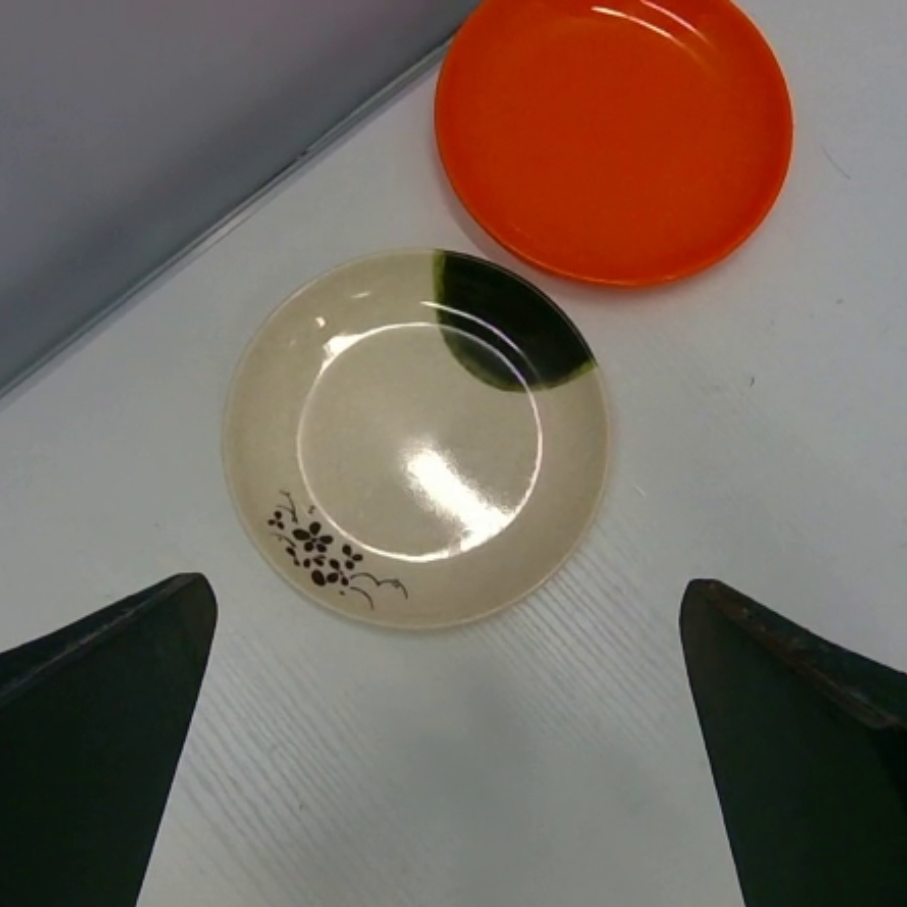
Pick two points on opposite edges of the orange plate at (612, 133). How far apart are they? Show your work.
Actual size ≈ 15.1 cm
Edge pixels: (437, 144), (793, 144)
Size in pixels = 793 − 437 = 356 px
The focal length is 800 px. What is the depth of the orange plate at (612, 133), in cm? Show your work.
Distance from the camera = focal length × actual size / size in pixels = 800 × 15.1 / 356 = 33.9 cm
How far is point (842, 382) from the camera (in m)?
0.335
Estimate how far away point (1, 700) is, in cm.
8.6
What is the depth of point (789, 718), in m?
0.101
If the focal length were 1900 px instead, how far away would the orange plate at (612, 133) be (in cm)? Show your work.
Distance from the camera = focal length × actual size / size in pixels = 1900 × 15.1 / 356 = 80.6 cm
